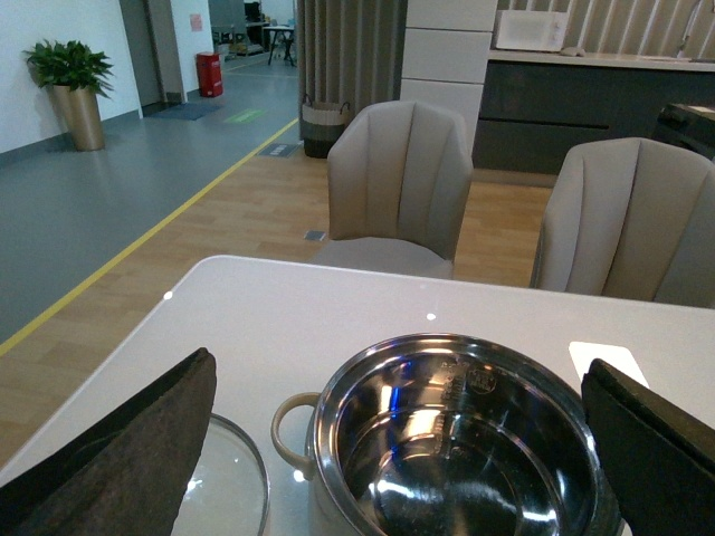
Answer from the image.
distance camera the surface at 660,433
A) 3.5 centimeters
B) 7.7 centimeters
B) 7.7 centimeters
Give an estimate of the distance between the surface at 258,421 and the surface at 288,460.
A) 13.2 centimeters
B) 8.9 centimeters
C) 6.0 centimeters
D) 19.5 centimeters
D) 19.5 centimeters
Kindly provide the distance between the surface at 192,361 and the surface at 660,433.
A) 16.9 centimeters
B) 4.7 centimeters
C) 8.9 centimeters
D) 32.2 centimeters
C) 8.9 centimeters
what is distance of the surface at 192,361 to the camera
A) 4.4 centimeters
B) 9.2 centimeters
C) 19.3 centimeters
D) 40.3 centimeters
B) 9.2 centimeters
